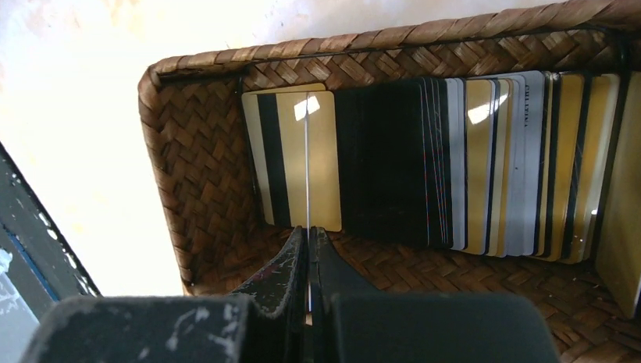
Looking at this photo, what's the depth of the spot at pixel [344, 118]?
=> The spot at pixel [344, 118] sits about 0.183 meters away.
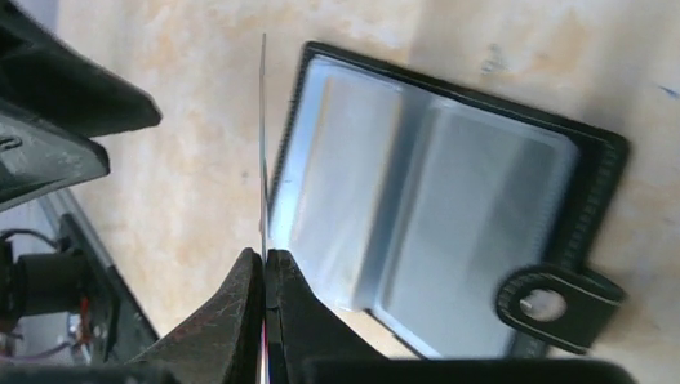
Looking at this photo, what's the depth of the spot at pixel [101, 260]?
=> The spot at pixel [101, 260] sits about 0.529 meters away.
